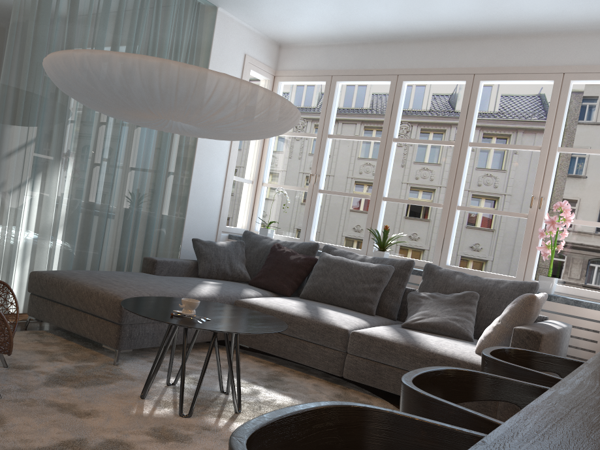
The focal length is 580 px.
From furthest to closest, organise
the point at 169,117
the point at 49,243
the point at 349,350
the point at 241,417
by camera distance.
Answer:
the point at 49,243 → the point at 349,350 → the point at 169,117 → the point at 241,417

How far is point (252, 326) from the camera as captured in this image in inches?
108

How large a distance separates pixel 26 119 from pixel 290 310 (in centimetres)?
219

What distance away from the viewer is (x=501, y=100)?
58574mm

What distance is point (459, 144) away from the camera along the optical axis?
4.90 meters

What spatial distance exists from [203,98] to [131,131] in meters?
1.96

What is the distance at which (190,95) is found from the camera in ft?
9.37

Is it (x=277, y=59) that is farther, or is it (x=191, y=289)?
(x=277, y=59)

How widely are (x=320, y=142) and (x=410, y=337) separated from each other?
2648 mm

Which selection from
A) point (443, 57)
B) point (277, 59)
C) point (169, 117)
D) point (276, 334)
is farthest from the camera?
point (277, 59)

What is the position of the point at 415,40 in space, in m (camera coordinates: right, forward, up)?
(1.01, 5.22, 1.61)

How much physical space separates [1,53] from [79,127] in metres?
0.70

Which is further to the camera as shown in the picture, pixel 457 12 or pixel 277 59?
pixel 277 59

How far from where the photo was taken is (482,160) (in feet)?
194

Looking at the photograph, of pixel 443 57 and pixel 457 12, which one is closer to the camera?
pixel 457 12

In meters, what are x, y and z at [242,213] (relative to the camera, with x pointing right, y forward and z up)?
(-4.22, 42.53, 0.84)

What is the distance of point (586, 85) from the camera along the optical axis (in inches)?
2167

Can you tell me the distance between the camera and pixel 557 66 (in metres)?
4.54

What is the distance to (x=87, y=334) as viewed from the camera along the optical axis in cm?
347

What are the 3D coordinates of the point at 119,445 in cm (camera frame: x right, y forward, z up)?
(-72, 223, -87)

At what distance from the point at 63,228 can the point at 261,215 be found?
39.2 m

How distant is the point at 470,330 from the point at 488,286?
44 cm

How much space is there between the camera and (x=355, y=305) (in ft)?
14.0
